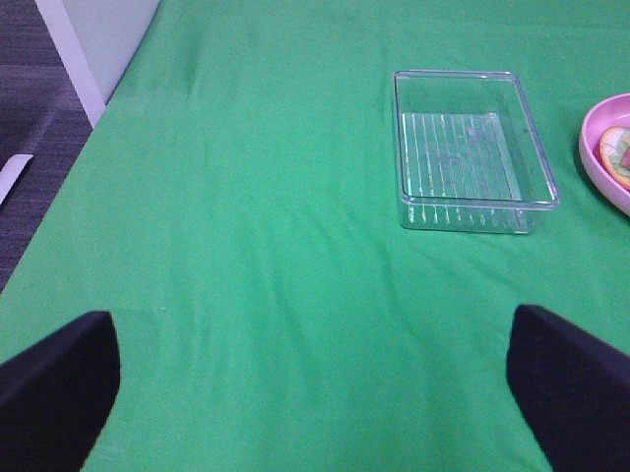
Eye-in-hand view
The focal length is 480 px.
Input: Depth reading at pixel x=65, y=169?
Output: 156.0 cm
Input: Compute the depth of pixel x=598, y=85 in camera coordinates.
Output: 59.9 cm
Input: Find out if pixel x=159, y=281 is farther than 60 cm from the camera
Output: no
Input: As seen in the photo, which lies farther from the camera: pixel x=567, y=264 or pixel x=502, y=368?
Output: pixel x=567, y=264
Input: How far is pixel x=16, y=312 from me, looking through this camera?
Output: 40.0 cm
